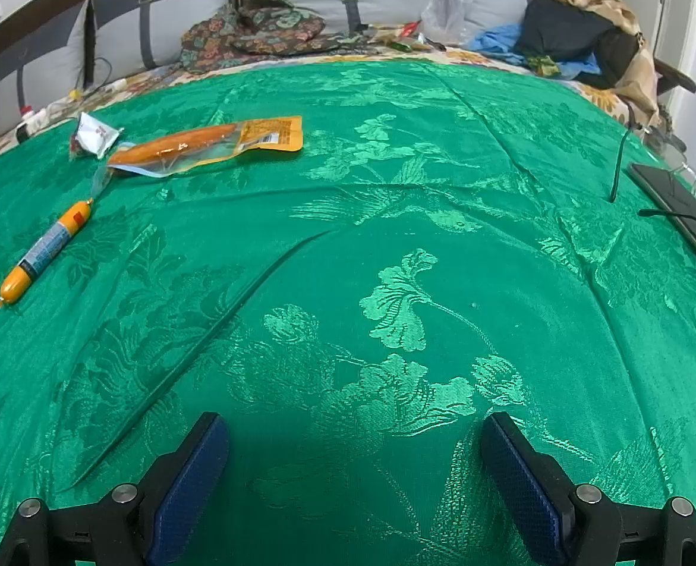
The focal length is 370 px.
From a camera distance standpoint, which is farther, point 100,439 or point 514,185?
point 514,185

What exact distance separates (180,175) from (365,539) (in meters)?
0.247

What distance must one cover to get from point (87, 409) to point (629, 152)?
0.478 meters

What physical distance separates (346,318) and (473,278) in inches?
2.40

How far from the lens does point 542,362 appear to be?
0.128 m

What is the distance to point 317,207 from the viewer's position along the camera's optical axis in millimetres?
198

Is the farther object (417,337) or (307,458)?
(417,337)

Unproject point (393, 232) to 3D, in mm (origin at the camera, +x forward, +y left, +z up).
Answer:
(182, -22, 26)

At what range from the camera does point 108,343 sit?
0.140 meters

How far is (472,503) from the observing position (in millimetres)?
95

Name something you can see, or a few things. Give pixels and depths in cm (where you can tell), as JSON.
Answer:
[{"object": "small silver sachet", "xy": [93, 134], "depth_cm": 27.6}, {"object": "orange-and-clear pouch", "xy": [206, 143]}, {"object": "green patterned bedspread", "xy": [414, 259], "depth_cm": 16.8}, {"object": "blue label", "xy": [46, 250], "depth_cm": 18.2}]

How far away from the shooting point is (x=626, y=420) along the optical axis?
0.351 ft

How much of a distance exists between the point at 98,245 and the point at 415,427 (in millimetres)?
208

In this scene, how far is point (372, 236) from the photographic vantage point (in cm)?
18.0

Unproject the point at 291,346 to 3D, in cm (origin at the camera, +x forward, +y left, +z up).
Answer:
(13.7, 2.2, -2.4)

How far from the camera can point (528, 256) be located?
0.554 ft

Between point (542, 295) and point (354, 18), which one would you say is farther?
point (354, 18)

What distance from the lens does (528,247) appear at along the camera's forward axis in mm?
174
